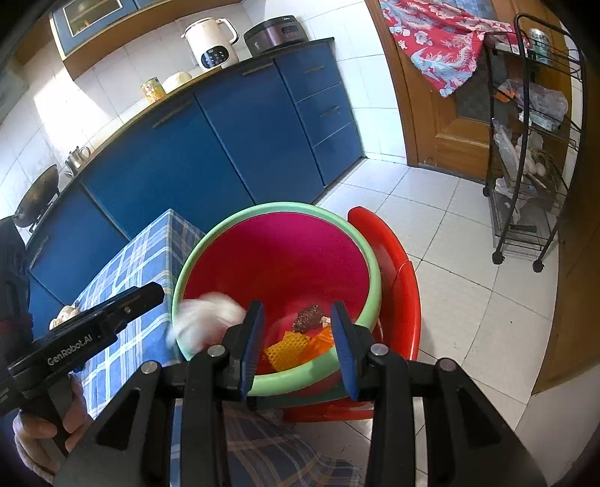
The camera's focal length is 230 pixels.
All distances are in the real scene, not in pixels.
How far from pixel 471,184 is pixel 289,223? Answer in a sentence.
The vector from pixel 289,223 to pixel 471,184 has a length of 107.4 centimeters.
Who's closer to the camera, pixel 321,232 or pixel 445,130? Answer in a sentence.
Depth-wise, of pixel 321,232 and pixel 445,130, the nearer is pixel 321,232.
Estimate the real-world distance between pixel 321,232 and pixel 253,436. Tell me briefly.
Straight-line distance, pixel 321,232 to pixel 253,436: 28.8 centimeters.
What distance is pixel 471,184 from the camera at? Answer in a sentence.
The camera's distance to pixel 471,184 comes out to 88.0 centimeters.
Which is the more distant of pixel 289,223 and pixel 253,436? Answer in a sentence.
Of pixel 289,223 and pixel 253,436, the more remote from the camera is pixel 289,223.
